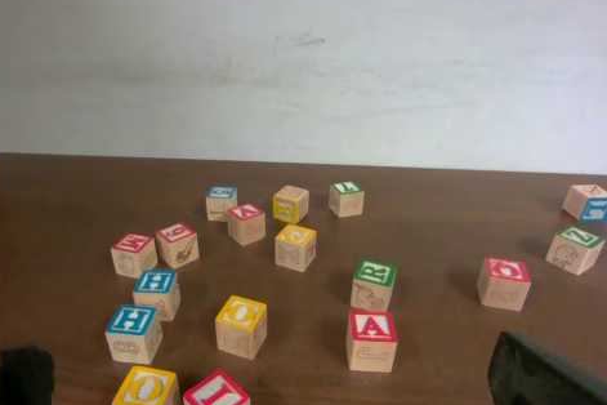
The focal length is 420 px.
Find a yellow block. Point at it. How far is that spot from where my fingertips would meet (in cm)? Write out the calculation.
Where the fingertips would meet: at (254, 365), depth ~ 9.5 cm
Yellow block: at (142, 395), depth ~ 25.1 cm
Forward = object depth - fingertip depth = 25.1 - 9.5 = 15.6 cm
Right of the fingertips ~ -6.9 cm
Down from the fingertips ~ 7.3 cm
Straight-line distance = sqrt(forward**2 + right**2 + down**2) = sqrt(15.6**2 + (-6.9)**2 + 7.3**2) = 18.6 cm
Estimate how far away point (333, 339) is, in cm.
32.7
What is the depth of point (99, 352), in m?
0.320
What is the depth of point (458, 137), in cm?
57.4
